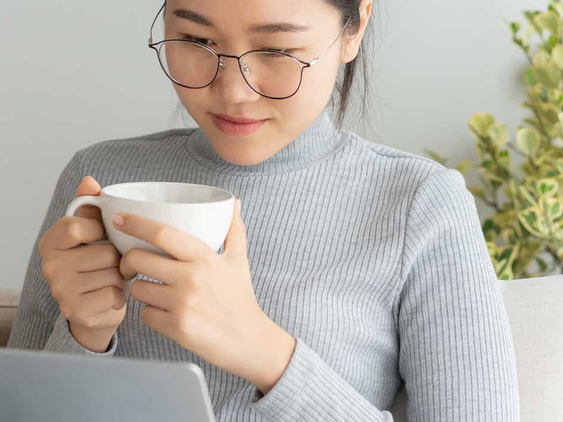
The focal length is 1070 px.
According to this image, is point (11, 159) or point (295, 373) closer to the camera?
point (295, 373)

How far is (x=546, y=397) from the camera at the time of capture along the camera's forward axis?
1.32m

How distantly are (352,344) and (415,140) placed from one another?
3.06 feet

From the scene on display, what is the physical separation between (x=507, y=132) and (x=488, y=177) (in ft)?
0.29

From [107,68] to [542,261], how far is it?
0.93m

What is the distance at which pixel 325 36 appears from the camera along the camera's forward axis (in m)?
1.19

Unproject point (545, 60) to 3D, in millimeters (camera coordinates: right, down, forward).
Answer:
(455, -261, 1896)

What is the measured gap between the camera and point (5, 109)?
88.5 inches

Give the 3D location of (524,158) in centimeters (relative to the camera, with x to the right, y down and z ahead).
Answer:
(45, -10, 204)

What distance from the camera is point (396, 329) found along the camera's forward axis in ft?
4.03

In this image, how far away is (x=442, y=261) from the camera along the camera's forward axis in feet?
3.90

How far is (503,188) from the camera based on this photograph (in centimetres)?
204

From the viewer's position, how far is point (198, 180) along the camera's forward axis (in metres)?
1.35

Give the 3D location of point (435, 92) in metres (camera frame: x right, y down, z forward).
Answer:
(0.29, -0.22, 2.04)

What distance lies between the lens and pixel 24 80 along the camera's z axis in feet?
7.29

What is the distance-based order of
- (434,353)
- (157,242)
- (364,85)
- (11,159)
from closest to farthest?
(157,242) → (434,353) → (364,85) → (11,159)

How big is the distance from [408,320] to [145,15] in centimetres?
116

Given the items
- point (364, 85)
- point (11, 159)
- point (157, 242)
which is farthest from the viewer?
point (11, 159)

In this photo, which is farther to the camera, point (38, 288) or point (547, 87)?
point (547, 87)

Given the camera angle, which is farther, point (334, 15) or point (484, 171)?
point (484, 171)

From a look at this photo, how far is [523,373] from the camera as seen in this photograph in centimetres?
133

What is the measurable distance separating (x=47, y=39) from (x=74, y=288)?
1.31 meters

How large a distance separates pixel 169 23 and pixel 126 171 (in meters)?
0.27
